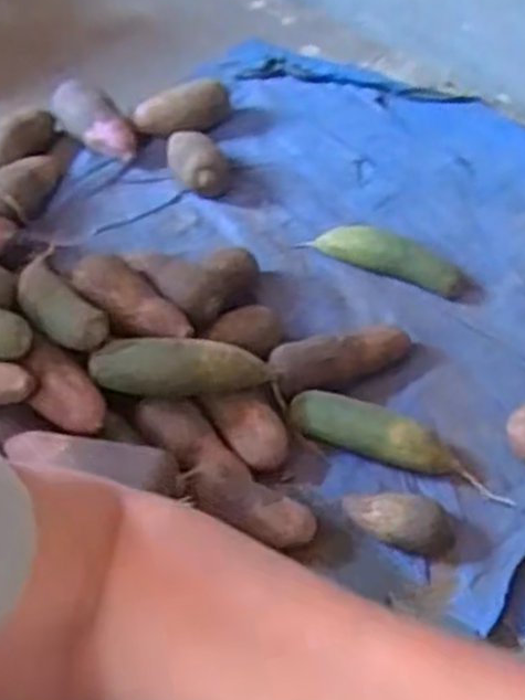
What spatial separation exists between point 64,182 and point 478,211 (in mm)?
569

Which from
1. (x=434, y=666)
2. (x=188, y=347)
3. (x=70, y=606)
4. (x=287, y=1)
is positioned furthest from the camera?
(x=287, y=1)

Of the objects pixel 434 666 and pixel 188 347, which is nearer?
pixel 434 666

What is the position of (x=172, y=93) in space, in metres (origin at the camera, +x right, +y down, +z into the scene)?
(-0.127, -0.371, 1.228)

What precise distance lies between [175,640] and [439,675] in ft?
0.298

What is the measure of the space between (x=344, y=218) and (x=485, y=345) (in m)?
0.281

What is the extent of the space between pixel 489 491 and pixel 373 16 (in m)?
0.821

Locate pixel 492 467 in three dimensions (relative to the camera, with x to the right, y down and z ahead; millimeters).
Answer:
(250, 128, 891)

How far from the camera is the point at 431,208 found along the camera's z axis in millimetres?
1136

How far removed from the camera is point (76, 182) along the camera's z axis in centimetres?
118.0

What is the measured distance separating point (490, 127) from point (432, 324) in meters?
0.396

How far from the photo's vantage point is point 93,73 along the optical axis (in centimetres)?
141.7

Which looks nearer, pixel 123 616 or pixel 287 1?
pixel 123 616

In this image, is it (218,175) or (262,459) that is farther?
(218,175)

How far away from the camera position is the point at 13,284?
929mm

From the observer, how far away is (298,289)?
1.080 m

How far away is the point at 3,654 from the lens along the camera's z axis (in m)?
0.300

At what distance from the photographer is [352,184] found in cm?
119.3

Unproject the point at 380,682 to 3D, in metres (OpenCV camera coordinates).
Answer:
(0.038, 0.106, 0.262)

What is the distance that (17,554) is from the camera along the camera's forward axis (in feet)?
0.835

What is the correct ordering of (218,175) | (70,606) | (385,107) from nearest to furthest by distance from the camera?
(70,606), (218,175), (385,107)

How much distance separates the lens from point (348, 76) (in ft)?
4.349

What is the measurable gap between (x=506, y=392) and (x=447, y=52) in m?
0.603
